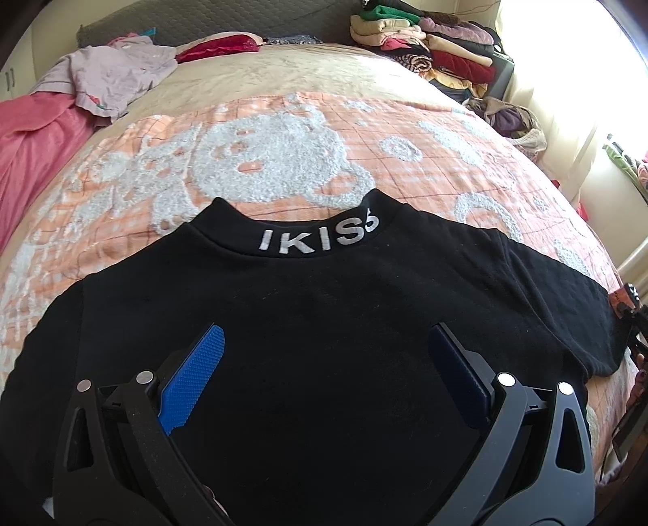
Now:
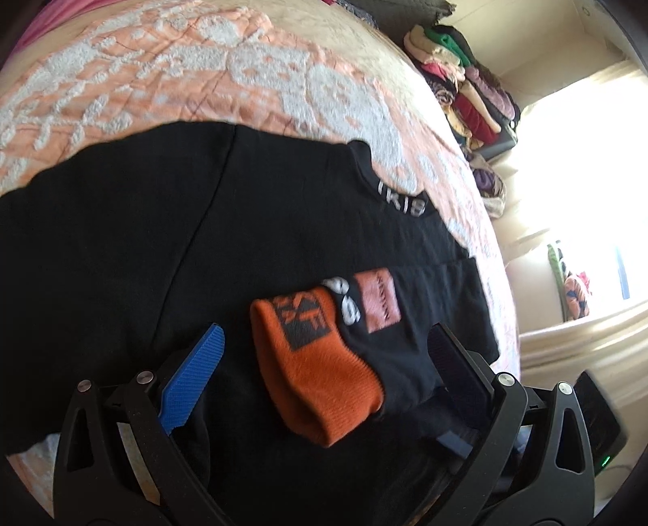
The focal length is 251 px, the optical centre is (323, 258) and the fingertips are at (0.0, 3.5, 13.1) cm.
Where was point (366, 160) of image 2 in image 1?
[226, 219]
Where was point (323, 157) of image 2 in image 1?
[159, 258]
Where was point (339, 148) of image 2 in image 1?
[179, 233]
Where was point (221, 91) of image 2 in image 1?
[96, 239]
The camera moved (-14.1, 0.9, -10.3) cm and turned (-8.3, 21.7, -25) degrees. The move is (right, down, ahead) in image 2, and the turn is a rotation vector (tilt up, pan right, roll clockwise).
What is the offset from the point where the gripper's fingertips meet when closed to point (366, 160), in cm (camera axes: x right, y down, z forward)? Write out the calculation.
Match in image 1: (226, 219)
Lens distortion: small
With the camera's turn undone = (226, 219) rotated by (8.3, -21.7, 25) degrees = (131, 92)
Parallax in x = 131 − 366 = -235 px
Pixels from centre = 131 − 323 = -192 px
Depth = (focal length × move right − pixels from centre × move ahead) ÷ parallax = (251 × (-14.1) − (-192) × (-10.3)) ÷ (-235) = (-3539.1 − 1977.6) ÷ (-235) = -5516.7 ÷ (-235) = 23.5 cm
Right of the camera ≈ 4.3 cm
Down from the camera ≈ -9.9 cm
Offset = (right, down, depth) − fingertips = (4.3, -9.9, 23.5) − (0.0, 3.5, 13.1) = (4.3, -13.4, 10.4) cm
If I closed now, would that point be between the fingertips? no
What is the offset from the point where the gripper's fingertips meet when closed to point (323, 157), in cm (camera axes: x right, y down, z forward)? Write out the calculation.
Match in image 1: (159, 258)
Lens distortion: too large to triangulate
Estimated depth ≈ 19.4 cm
Right of the camera ≈ 0.0 cm
Down from the camera ≈ -8.3 cm
Offset = (right, down, depth) − fingertips = (0.0, -8.3, 19.4) − (0.0, 3.5, 13.1) = (0.0, -11.8, 6.3) cm
If I closed now, would that point be between the fingertips? no
